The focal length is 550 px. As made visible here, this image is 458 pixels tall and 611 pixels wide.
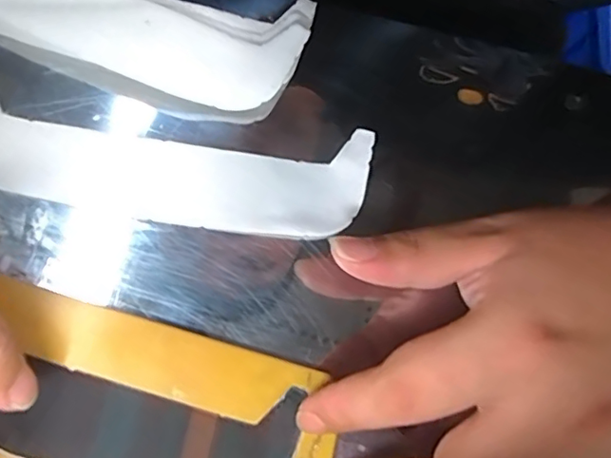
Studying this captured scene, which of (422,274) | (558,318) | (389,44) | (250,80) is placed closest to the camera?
(558,318)

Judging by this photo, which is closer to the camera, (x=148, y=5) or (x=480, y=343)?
(x=480, y=343)

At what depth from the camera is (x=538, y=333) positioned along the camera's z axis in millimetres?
199

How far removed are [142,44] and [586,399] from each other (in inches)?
8.66

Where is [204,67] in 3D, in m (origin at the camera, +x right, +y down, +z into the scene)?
(-0.049, -0.079, 0.255)

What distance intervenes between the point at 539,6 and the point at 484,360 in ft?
0.647

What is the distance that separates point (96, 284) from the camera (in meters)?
0.237

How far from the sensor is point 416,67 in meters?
0.377

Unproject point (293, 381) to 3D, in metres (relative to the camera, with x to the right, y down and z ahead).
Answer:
(-0.008, 0.063, 0.244)

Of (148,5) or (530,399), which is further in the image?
(148,5)

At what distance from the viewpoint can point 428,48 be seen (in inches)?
13.86

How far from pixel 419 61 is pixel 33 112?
24.5 centimetres

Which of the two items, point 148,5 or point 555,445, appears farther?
point 148,5

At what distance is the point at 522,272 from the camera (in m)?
0.216

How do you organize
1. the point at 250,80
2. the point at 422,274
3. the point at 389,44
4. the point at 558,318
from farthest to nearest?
the point at 389,44 > the point at 250,80 > the point at 422,274 > the point at 558,318

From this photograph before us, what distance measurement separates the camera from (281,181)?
0.869 ft

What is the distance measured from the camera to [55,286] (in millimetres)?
232

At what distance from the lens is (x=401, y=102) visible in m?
0.412

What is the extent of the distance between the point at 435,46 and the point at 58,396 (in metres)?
0.286

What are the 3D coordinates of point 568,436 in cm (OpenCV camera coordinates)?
(7.9, 6.4, 20.3)

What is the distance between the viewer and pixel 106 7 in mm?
243

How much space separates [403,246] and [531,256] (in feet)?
0.142

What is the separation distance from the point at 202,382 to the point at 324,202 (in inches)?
3.84
